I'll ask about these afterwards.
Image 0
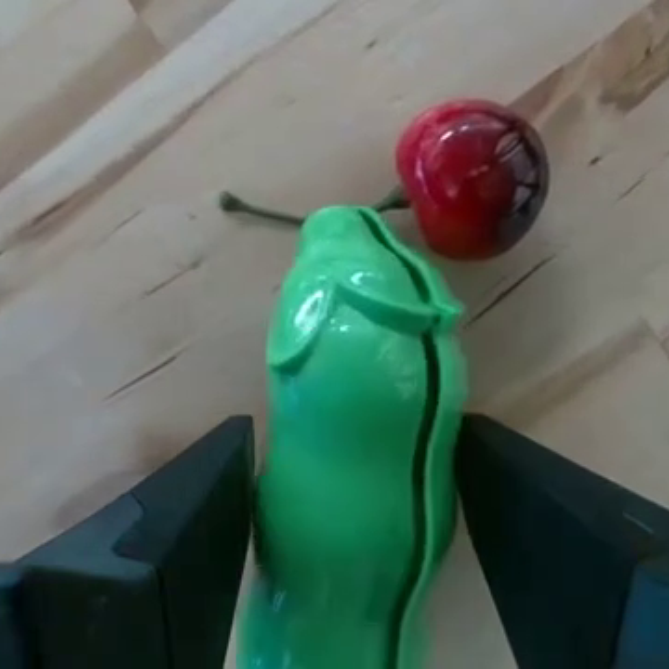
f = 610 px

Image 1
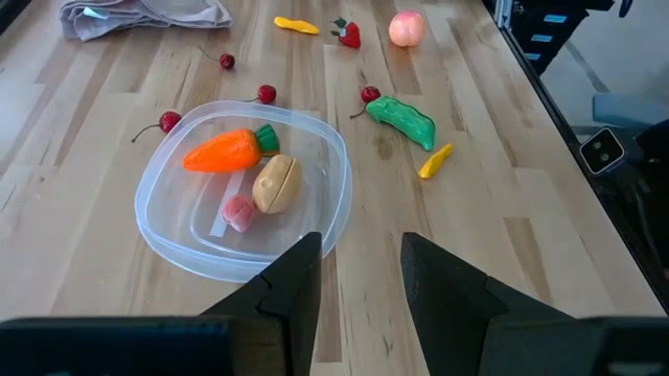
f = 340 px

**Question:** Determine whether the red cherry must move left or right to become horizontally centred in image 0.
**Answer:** left

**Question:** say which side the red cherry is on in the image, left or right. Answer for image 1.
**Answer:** left

